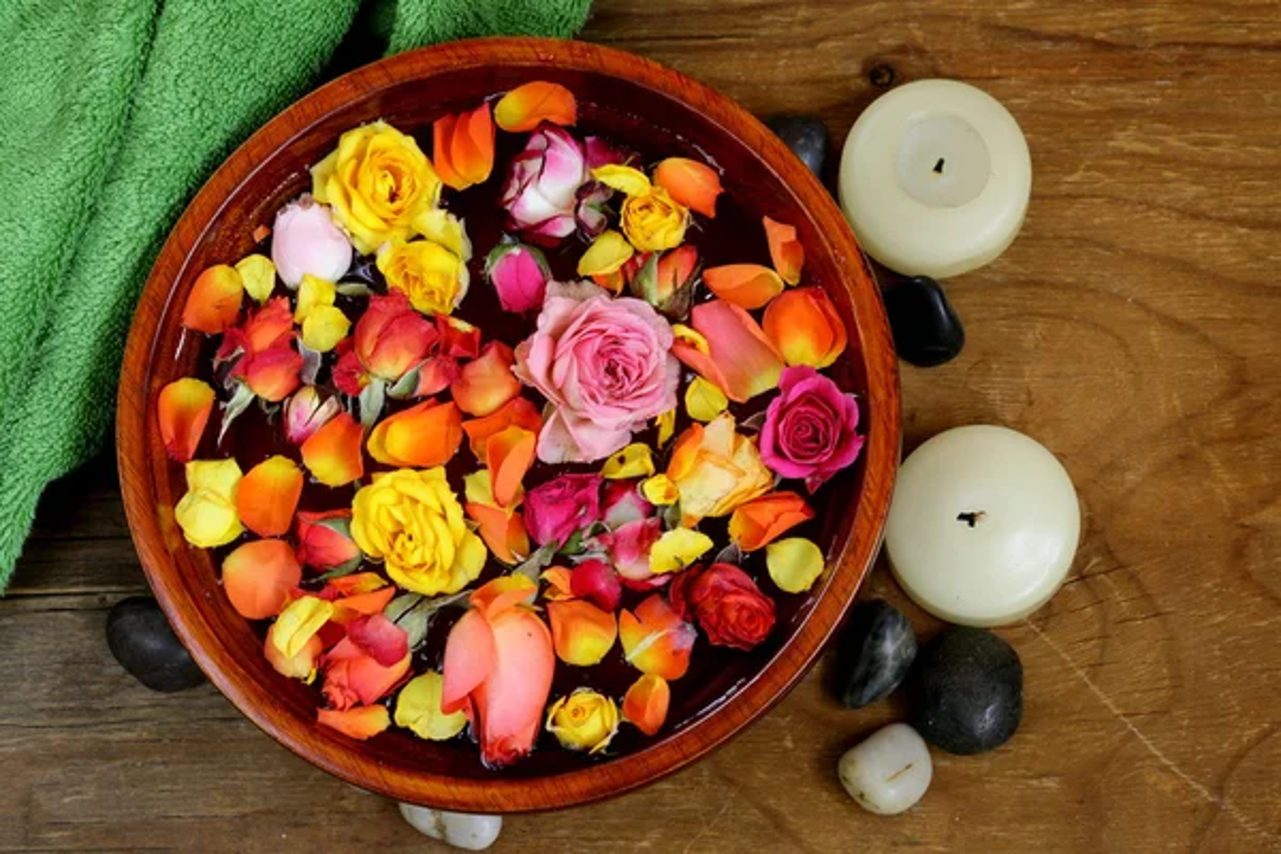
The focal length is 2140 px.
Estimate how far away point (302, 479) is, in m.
0.774
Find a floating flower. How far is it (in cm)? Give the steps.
Pixel: (500, 669)
Edge pixels: (498, 765), (502, 577)
Size in the image = √((502 - 498)² + (765 - 577)²) = 188 px
Actual size ≈ 6.7 cm
Depth = focal length × actual size / size in the image = 2140 × 6.7 / 188 = 76.3 cm
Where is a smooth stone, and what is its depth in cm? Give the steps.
Pixel: (968, 690)
Edge pixels: (963, 754), (972, 628)
Size in the image = √((972 - 963)² + (754 - 628)²) = 126 px
Actual size ≈ 4.9 cm
Depth = focal length × actual size / size in the image = 2140 × 4.9 / 126 = 83.2 cm
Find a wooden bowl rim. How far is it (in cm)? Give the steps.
Pixel: (707, 724)
Edge pixels: (131, 346), (880, 519)
Size in the image = √((880 - 131)² + (519 - 346)²) = 769 px
Actual size ≈ 27.5 cm
Depth = focal length × actual size / size in the image = 2140 × 27.5 / 769 = 76.5 cm
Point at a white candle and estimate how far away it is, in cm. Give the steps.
Pixel: (983, 526)
Edge pixels: (963, 624), (1000, 428)
Size in the image = √((1000 - 963)² + (624 - 428)²) = 199 px
Actual size ≈ 7.7 cm
Depth = focal length × actual size / size in the image = 2140 × 7.7 / 199 = 82.8 cm
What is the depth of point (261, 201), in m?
0.782
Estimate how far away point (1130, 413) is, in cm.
85.7
